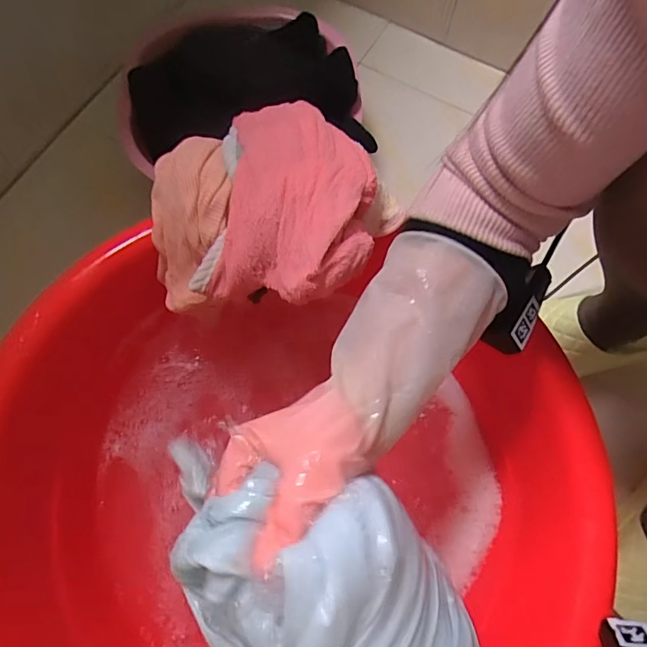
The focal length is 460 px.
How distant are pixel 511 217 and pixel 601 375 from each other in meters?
0.431

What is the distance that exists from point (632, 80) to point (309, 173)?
0.808 ft

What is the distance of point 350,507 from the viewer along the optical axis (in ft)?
0.758

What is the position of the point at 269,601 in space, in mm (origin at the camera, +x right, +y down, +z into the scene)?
(-26, 132, 220)

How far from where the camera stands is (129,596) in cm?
47.1

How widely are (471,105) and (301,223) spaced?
54.0 centimetres

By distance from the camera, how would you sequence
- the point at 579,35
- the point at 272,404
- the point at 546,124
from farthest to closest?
1. the point at 272,404
2. the point at 546,124
3. the point at 579,35

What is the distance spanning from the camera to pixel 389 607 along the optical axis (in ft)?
0.714

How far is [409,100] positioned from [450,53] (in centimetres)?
12.2

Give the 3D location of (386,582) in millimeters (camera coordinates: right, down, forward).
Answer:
(29, 121, 216)

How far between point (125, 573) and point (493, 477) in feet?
1.303

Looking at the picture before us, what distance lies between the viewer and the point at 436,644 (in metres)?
0.238

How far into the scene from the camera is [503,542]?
0.458 meters

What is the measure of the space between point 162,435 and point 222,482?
0.967 feet

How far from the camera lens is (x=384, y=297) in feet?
1.014

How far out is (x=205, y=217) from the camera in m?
0.404

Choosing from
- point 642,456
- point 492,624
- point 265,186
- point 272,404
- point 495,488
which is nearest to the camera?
point 265,186

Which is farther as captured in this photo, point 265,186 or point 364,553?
point 265,186

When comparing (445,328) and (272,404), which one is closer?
(445,328)

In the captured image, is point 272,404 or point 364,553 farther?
point 272,404

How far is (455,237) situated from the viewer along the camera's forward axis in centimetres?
30.8

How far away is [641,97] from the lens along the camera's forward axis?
0.675 feet

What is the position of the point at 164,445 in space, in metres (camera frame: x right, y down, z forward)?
(-0.177, 0.136, 0.516)
